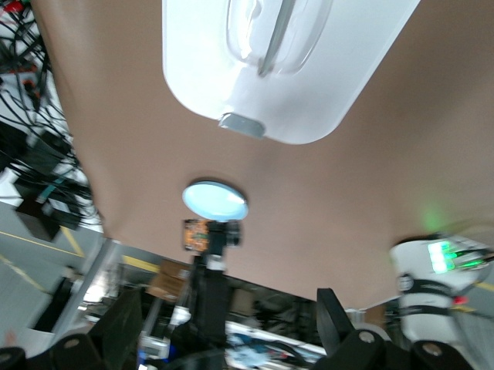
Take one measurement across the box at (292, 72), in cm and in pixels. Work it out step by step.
True span ≈ 25.3 cm
Edges: (164, 72), (373, 72)
Span in pixels = 373 − 164 = 209 px
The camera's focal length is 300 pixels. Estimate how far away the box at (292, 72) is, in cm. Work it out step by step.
Depth = focal length × true span ÷ span in pixels = 300 × 25.3 ÷ 209 = 36.3 cm
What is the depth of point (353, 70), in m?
0.335
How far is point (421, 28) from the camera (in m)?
0.417
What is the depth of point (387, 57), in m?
0.456
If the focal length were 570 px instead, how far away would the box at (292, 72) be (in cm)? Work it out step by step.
Depth = focal length × true span ÷ span in pixels = 570 × 25.3 ÷ 209 = 69.0 cm
